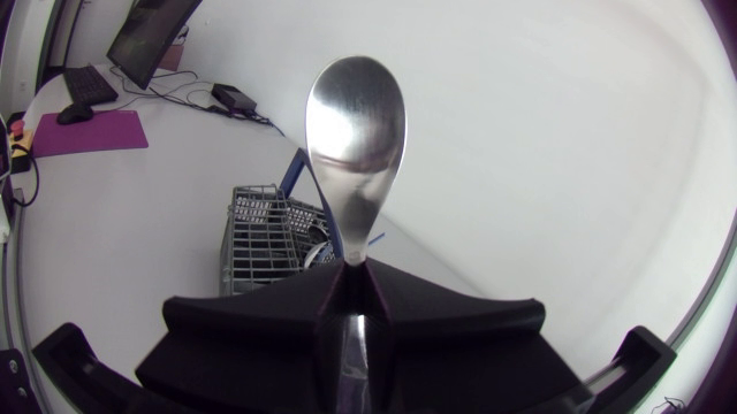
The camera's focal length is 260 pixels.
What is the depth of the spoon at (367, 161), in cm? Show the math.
Real size ≈ 3.3 cm
Edges: (311, 161), (400, 161)
Size in the image = 400 - 311 = 89 px
Distance = focal length * real size / size in the image = 260 * 3.3 / 89 = 9.6 cm
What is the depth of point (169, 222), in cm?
36.0
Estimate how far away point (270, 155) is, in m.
0.78
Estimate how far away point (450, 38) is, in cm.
64.7
